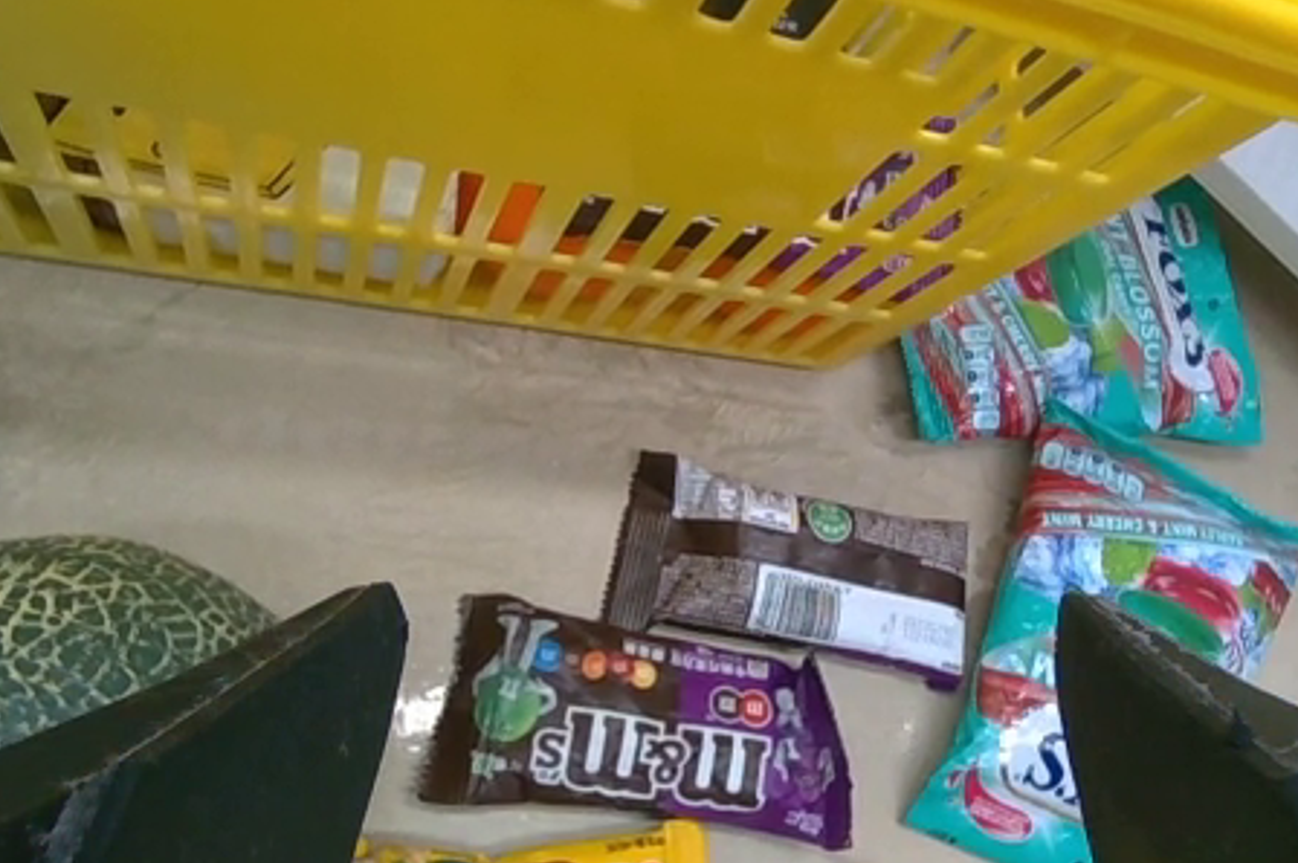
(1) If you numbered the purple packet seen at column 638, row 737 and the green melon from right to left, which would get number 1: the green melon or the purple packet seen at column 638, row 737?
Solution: The purple packet
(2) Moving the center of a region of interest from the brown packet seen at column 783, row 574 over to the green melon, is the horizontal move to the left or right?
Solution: Left
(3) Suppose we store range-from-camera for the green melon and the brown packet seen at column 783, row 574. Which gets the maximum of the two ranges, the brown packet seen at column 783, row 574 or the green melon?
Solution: The brown packet
